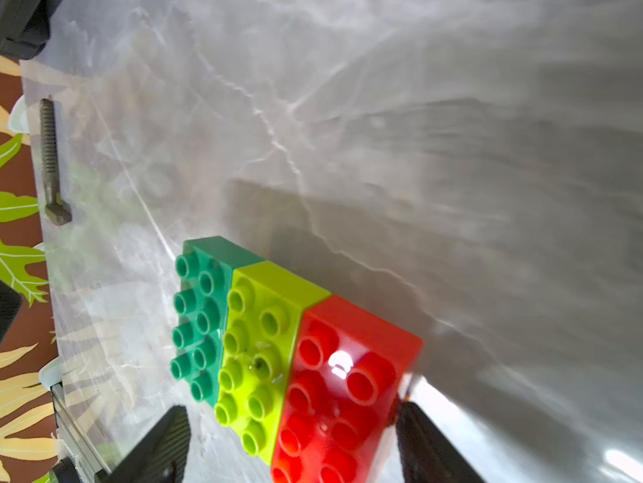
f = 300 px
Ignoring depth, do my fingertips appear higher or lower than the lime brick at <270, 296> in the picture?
lower
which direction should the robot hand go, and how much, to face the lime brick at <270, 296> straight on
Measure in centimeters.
left: 0.5, up: 3.1
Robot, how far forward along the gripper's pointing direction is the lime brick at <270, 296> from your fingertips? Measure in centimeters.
2.1
